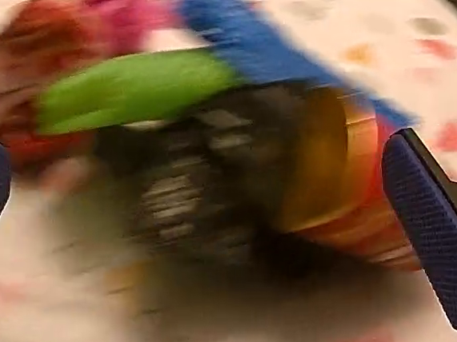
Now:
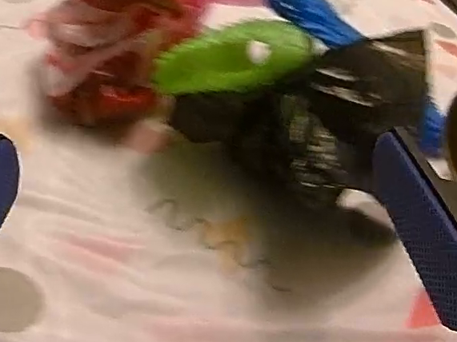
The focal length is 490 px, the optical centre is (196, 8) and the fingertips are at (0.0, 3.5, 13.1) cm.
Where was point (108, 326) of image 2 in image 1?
out of view
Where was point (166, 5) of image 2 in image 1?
[73, 46]
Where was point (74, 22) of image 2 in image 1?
out of view
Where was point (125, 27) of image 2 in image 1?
[33, 71]
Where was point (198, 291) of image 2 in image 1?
[84, 338]
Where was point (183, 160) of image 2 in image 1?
[99, 201]
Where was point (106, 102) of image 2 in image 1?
[15, 147]
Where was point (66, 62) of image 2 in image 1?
out of view
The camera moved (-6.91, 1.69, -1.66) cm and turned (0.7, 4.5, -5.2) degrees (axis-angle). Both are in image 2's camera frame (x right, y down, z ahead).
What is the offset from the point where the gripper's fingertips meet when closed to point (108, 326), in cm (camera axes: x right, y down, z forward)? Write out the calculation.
Match in image 1: out of view, so can't triangulate
Depth ≈ 14.8 cm
Right of the camera ≈ -3.2 cm
Down from the camera ≈ 11.6 cm
From the fingertips = (right, down, depth) - fingertips = (-3.2, 11.6, 14.8) - (0.0, 3.5, 13.1) = (-3.2, 8.1, 1.7) cm
Is that point where the fingertips would close? no
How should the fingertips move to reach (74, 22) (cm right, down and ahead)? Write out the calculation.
Match in image 1: out of view, so can't triangulate
Depth ≈ 24.8 cm
Right of the camera = (x - centre x) * depth / focal length = (74 - 196) * 24.8 / 490 = -6.2 cm
Down from the camera = (y - centre y) * depth / focal length = (22 - 8) * 24.8 / 490 = 0.7 cm
From the fingertips = (right, down, depth) - fingertips = (-6.2, 0.7, 24.8) - (0.0, 3.5, 13.1) = (-6.2, -2.8, 11.7) cm
Is that point where the fingertips would close? no
